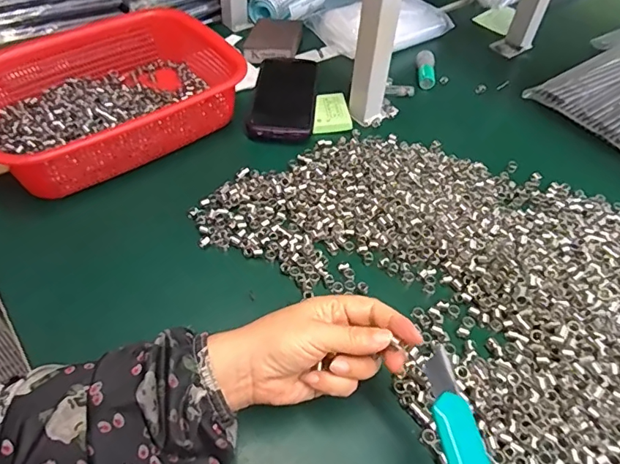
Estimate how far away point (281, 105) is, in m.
0.608
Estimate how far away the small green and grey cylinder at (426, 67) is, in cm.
67.5
